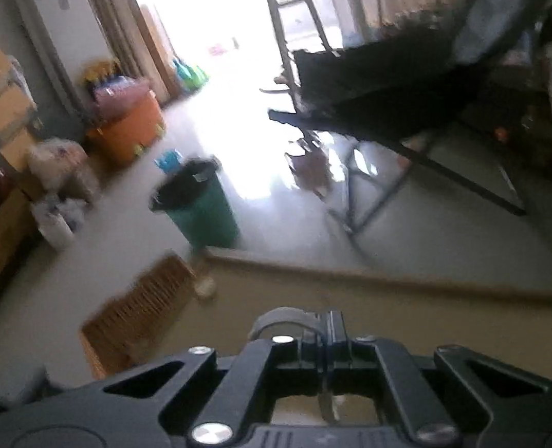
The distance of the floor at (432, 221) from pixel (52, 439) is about 1.2 meters.
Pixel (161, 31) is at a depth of 3.0 meters.
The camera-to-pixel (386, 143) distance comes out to 0.9 meters.
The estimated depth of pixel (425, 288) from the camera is 0.4 meters.
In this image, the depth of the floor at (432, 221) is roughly 1.1 meters.
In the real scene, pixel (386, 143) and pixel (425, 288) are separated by 0.6 meters, point to point.
